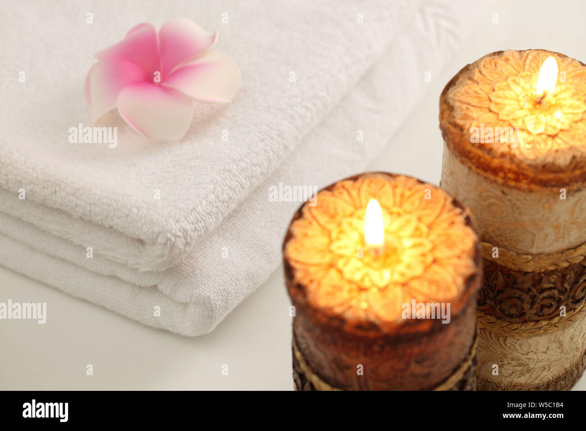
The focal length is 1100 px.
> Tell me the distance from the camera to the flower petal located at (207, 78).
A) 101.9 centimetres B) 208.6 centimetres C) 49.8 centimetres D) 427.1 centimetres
C) 49.8 centimetres
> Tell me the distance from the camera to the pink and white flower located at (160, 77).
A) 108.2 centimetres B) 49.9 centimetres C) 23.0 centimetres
B) 49.9 centimetres
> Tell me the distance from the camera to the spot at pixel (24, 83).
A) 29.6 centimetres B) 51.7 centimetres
B) 51.7 centimetres
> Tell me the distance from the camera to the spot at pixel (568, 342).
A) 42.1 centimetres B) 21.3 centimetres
A) 42.1 centimetres
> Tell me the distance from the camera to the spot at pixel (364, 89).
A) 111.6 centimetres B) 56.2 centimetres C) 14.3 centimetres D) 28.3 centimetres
B) 56.2 centimetres
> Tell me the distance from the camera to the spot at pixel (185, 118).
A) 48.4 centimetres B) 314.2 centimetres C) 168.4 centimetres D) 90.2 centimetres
A) 48.4 centimetres
